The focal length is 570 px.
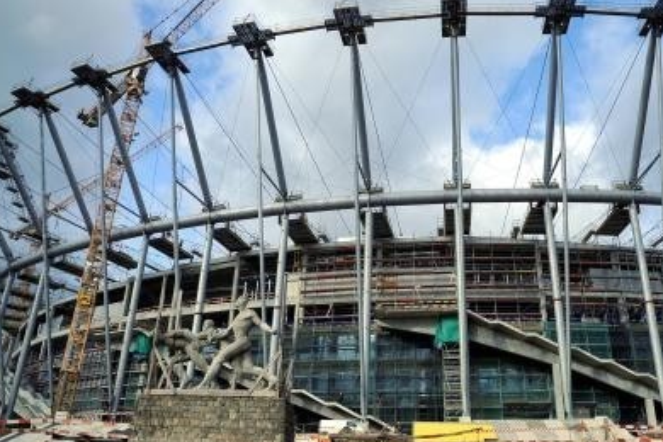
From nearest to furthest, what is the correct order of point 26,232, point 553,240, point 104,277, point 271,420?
1. point 271,420
2. point 553,240
3. point 104,277
4. point 26,232

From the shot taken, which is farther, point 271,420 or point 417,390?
point 417,390

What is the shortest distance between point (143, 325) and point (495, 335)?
25842mm

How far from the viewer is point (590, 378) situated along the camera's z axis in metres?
30.3

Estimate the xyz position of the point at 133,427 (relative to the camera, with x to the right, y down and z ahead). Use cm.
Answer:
(-456, 481, 1339)

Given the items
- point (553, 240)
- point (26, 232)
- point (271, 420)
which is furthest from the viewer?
point (26, 232)

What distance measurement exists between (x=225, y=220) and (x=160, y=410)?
23.4 meters

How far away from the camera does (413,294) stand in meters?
35.5

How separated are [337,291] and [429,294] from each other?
20.2 ft

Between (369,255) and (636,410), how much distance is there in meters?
17.5

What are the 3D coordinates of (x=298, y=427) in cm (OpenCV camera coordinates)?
(-176, 1121, 3046)

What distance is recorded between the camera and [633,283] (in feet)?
115

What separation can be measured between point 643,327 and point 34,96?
39293 millimetres

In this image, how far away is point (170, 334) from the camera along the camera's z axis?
1504cm

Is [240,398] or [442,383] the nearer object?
[240,398]

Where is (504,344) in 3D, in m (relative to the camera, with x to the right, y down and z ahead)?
(9.73, 6.96, 31.00)

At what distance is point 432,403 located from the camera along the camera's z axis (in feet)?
104

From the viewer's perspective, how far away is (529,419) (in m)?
30.3

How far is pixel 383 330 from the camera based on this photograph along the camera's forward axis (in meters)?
34.1

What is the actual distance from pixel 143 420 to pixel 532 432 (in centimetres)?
1346

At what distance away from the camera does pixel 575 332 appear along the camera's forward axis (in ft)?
106

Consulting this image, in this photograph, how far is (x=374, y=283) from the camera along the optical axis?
3646 centimetres

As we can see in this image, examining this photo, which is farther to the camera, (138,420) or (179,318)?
(179,318)
